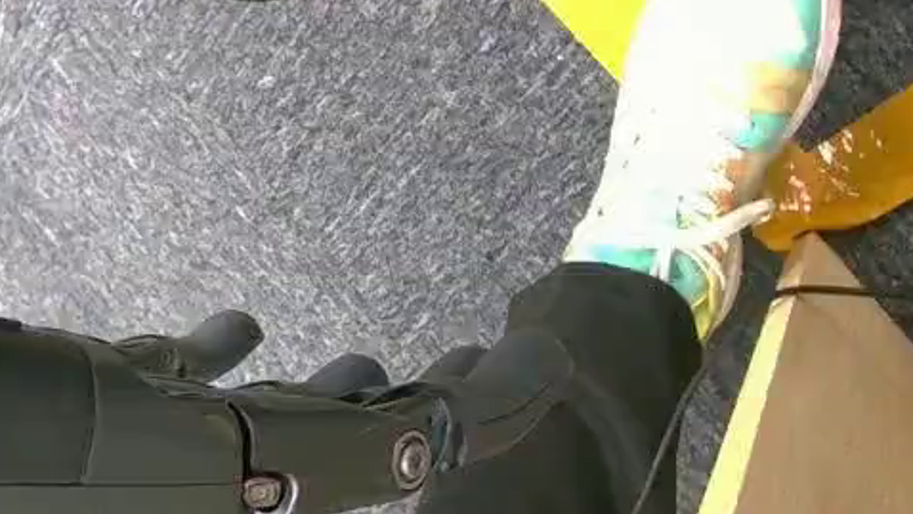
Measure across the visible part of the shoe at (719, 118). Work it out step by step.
Physical size: about 10.5 cm
Edges: (624, 80), (785, 145)
Size in pixels = sqrt((785 - 624)^2 + (145 - 80)^2) = 174 px
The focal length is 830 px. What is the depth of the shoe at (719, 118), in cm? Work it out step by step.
Distance from the camera = focal length * physical size / size in pixels = 830 * 10.5 / 174 = 50.1 cm
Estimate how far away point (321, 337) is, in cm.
83.7
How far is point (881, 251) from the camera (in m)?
0.56
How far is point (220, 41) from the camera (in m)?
0.82
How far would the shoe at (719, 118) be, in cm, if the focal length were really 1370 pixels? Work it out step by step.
Distance from the camera = focal length * physical size / size in pixels = 1370 * 10.5 / 174 = 82.7 cm
